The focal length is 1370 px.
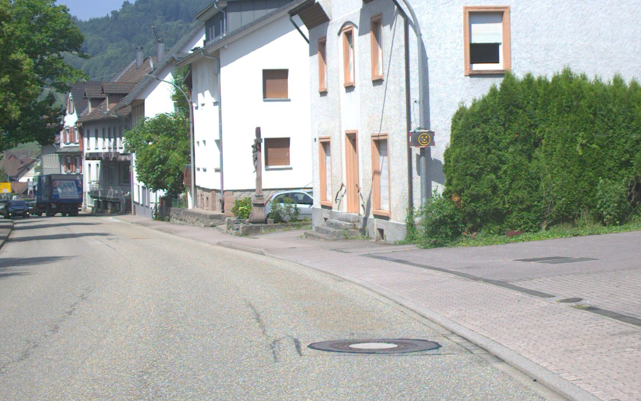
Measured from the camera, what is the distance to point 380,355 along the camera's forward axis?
12421 mm

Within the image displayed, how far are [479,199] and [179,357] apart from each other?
18893mm

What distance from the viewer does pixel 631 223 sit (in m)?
31.0

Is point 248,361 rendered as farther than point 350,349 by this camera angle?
No

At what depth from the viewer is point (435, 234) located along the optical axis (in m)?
31.2

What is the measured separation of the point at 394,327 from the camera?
14.9m

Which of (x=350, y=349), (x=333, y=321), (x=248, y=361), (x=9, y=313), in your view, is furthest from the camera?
(x=9, y=313)

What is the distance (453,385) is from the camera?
415 inches

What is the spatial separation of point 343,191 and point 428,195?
8.35m

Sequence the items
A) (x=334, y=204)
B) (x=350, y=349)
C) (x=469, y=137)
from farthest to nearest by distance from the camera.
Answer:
1. (x=334, y=204)
2. (x=469, y=137)
3. (x=350, y=349)

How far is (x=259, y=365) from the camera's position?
1169 centimetres

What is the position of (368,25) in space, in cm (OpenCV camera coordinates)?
(140, -504, 3977)

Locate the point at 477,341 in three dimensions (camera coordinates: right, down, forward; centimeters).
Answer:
(155, 139, 1357)

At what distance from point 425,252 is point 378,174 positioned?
1022 centimetres

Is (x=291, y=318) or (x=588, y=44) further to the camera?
(x=588, y=44)

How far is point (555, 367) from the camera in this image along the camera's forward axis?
1124 centimetres

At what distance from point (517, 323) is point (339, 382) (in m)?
4.13

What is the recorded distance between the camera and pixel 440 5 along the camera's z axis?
35152 mm

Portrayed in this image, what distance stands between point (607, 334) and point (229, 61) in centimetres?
4866

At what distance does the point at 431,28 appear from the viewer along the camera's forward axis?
3488 centimetres

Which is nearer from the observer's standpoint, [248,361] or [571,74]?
[248,361]

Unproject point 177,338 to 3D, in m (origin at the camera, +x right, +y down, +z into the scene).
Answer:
(-1.44, 1.38, 13.87)

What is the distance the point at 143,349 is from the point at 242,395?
3112 mm
